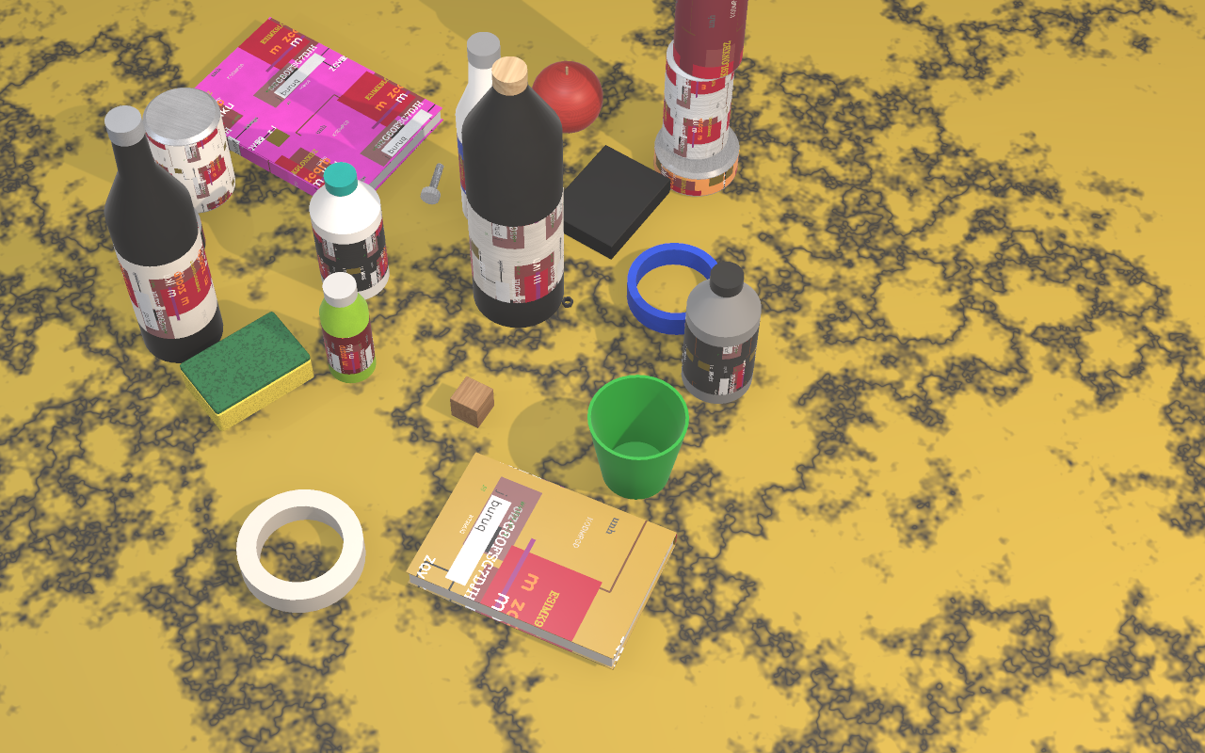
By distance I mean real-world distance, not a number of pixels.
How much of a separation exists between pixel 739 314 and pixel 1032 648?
0.385 m

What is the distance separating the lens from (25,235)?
1935mm

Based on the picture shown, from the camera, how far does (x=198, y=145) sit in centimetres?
187.1

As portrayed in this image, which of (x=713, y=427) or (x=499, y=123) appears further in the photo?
(x=713, y=427)

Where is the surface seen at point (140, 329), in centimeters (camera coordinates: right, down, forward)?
(-43.2, -4.4, 184.1)

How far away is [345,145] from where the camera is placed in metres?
1.980

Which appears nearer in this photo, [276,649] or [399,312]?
[276,649]

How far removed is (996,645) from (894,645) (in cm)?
8.8

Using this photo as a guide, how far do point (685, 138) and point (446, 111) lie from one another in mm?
268

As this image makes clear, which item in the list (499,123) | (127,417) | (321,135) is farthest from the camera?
(321,135)

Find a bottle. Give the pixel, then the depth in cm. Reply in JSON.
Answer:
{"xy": [514, 200], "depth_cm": 172.0}

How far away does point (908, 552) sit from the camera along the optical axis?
174.7 cm

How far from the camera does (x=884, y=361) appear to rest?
1862 millimetres

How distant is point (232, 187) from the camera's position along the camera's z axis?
196.0cm

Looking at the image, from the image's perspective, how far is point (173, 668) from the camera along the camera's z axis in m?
1.675

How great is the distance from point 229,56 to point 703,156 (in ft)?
1.679

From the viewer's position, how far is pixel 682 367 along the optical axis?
72.42 inches

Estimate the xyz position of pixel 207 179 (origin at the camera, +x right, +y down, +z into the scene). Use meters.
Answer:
(-0.384, -0.192, 1.914)
